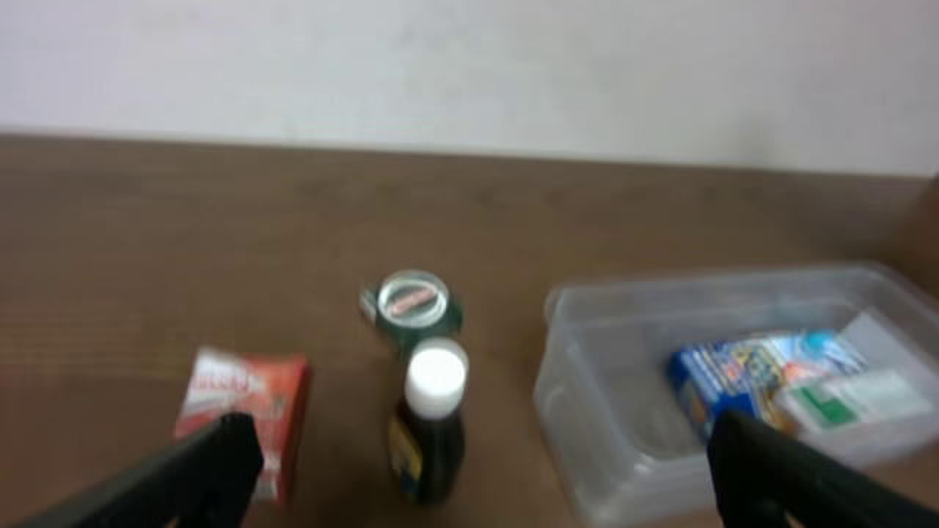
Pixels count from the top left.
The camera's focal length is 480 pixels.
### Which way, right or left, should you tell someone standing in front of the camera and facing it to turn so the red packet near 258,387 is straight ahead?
Right.

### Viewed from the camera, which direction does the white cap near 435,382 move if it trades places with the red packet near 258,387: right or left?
Left.

